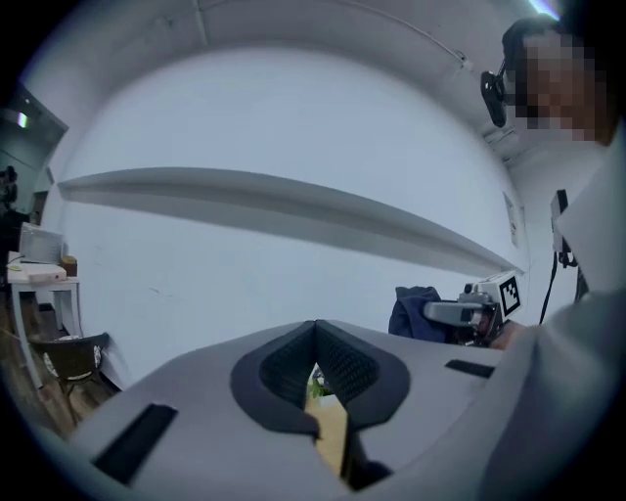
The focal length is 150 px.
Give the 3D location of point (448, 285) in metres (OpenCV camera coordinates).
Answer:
(0.795, 0.205, 0.679)

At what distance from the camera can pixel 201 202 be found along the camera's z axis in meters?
0.528

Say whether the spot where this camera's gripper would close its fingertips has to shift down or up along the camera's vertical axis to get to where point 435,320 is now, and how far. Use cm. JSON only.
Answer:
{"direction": "down", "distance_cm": 4.5}

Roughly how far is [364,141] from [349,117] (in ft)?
0.473

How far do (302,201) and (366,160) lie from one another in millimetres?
290

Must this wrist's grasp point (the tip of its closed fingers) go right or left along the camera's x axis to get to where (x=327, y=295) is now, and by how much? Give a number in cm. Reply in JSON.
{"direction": "right", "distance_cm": 4.5}

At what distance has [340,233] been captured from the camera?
1.991 feet

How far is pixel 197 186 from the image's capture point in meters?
0.517

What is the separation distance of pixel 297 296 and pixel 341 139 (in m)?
0.631

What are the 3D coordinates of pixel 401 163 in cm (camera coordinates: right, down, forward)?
(36.6, -36.4, 51.0)

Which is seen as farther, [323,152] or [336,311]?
[336,311]

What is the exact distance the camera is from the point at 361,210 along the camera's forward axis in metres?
0.575

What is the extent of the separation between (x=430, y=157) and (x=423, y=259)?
540mm

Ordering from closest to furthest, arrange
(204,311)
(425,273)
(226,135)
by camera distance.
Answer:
(226,135) < (204,311) < (425,273)

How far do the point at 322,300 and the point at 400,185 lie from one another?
549mm

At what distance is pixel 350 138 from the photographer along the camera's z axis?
1.582ft

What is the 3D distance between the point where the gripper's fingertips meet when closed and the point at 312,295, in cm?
47.2

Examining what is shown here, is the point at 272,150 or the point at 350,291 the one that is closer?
the point at 272,150

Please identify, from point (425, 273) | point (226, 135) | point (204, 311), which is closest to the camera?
point (226, 135)

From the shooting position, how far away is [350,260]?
1.975ft

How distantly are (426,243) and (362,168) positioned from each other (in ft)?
1.781

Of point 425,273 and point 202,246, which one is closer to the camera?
point 202,246

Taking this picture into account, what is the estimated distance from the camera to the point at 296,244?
0.575 metres

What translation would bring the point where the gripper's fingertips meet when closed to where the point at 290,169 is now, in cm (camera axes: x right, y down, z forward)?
(-8.3, -31.0, 31.8)

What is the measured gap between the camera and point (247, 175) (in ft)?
1.406

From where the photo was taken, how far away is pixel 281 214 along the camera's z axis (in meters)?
0.577

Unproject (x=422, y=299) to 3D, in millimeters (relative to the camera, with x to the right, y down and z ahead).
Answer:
(160, 73, 183)
